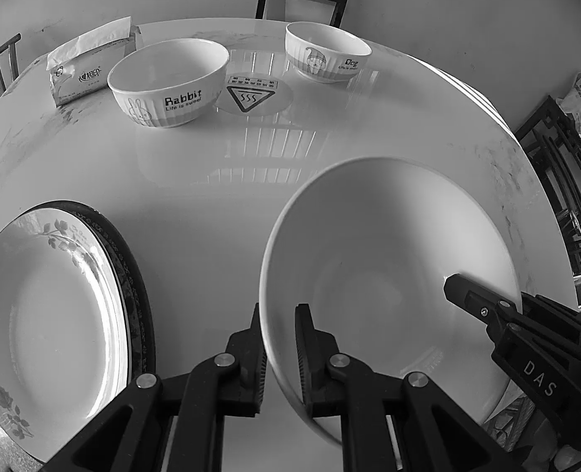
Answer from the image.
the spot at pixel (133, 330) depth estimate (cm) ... 10.3
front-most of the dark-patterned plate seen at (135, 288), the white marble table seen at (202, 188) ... dark-patterned plate
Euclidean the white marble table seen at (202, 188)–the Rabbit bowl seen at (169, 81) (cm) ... 14.6
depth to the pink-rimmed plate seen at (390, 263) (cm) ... 16.6
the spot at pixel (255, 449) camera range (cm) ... 12.0
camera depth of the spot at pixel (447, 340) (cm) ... 14.6
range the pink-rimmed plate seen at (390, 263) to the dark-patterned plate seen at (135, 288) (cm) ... 16.0
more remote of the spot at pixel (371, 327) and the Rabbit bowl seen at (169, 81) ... Rabbit bowl seen at (169, 81)
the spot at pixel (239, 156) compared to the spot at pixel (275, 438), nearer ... spot at pixel (275, 438)
